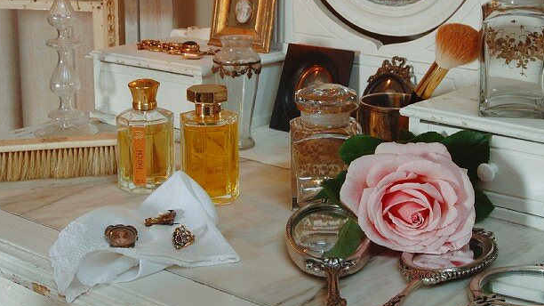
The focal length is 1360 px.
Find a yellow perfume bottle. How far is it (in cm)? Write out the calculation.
Pixel: (211, 142)
Edges: (203, 84), (220, 205)
Size in the image = sqrt((220 - 203)**2 + (205 - 84)**2) = 122 px
Physical size ~ 12.1 cm
Distance from the camera = focal length * physical size / size in the image = 1360 * 12.1 / 122 = 134.9 cm
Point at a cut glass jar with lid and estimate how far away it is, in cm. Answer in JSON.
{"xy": [520, 46], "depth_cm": 129.8}
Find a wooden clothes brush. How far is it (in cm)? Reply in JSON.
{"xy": [41, 157], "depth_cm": 143.2}
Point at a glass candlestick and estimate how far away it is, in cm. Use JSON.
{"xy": [65, 72], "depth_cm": 170.4}
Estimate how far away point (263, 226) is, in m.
1.304
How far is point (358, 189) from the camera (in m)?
1.208
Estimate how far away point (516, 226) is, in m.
1.290
